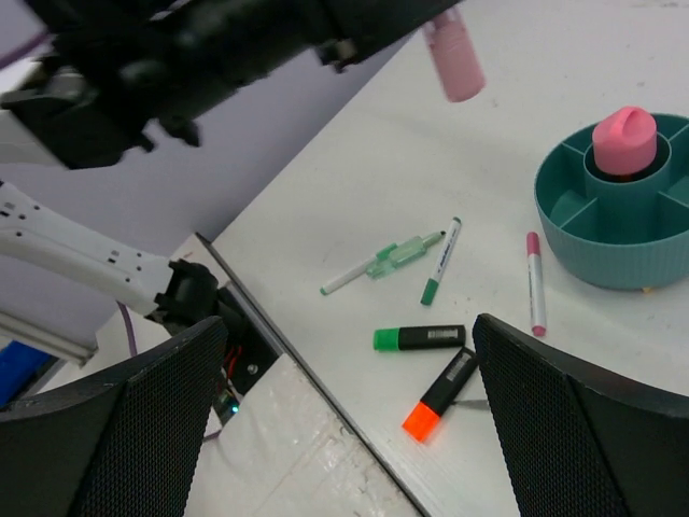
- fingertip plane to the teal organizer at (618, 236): 18.4 cm
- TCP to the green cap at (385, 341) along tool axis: 15.9 cm
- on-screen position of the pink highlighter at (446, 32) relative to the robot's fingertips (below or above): above
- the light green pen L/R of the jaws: right
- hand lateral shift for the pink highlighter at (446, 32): right 5.7 cm
